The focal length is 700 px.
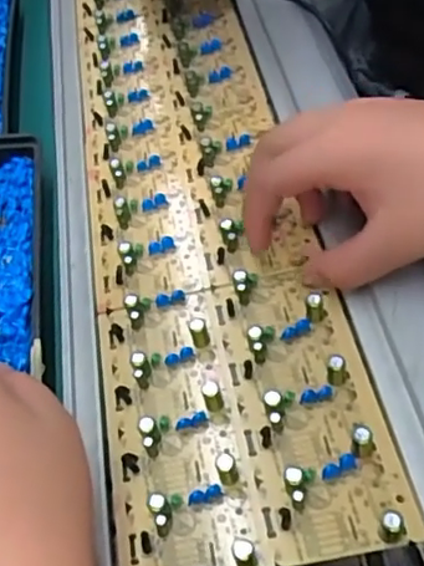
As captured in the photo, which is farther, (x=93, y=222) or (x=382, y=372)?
(x=93, y=222)

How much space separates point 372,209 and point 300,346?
7.2cm

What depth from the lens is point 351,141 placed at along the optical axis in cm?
31.4

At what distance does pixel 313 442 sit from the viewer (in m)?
0.309

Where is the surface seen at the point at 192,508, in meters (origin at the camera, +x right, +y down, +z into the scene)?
(-0.009, 0.093, 0.296)

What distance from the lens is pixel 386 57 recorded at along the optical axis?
61.2 cm

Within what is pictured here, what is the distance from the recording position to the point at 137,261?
380 millimetres

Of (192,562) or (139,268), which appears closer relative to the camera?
(192,562)

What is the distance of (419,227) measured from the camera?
0.314m

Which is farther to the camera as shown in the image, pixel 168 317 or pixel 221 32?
pixel 221 32

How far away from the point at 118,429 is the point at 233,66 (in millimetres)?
273

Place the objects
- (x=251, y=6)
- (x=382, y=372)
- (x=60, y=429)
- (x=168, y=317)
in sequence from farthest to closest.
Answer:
(x=251, y=6) > (x=168, y=317) > (x=382, y=372) > (x=60, y=429)

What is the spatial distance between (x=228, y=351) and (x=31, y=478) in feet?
0.462

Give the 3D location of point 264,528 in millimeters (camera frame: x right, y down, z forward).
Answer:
(20, 98, 289)

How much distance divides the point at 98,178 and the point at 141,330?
0.122 metres

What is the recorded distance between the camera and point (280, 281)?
0.363m

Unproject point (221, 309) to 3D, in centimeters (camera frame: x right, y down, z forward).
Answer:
(0.5, 1.3, 35.6)

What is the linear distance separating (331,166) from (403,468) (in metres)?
0.130

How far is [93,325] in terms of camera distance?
357 mm

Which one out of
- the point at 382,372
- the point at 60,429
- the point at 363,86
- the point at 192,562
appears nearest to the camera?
the point at 60,429

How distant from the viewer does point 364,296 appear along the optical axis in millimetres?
338

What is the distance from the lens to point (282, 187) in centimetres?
32.9

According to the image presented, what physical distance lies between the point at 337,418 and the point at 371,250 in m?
0.076
